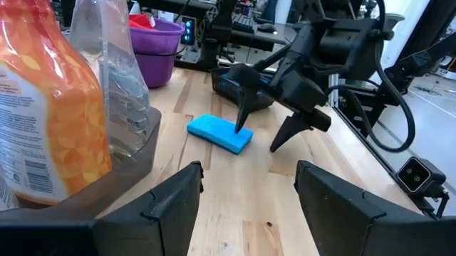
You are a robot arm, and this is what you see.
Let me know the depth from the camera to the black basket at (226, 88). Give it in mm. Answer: about 538 millimetres
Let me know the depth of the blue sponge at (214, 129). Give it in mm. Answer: about 401 millimetres
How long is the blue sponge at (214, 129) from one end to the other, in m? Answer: about 0.107 metres
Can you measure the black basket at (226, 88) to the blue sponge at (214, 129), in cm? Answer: about 16.8 centimetres
